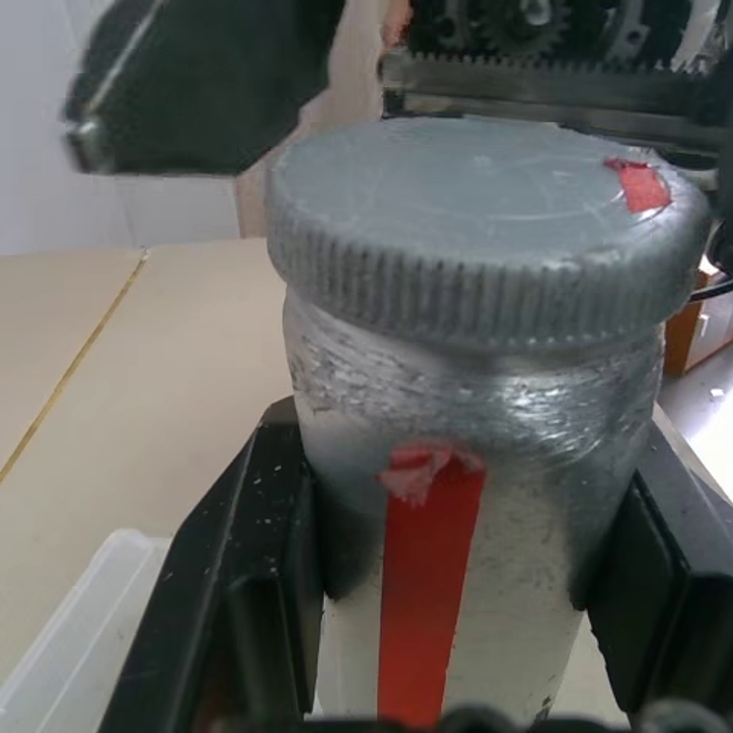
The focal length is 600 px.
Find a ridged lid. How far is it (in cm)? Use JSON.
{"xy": [469, 232], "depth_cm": 5.3}
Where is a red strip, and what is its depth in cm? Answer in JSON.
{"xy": [435, 481], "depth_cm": 5.9}
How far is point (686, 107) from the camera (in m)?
0.093
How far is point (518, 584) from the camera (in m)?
0.067
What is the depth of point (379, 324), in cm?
5.3
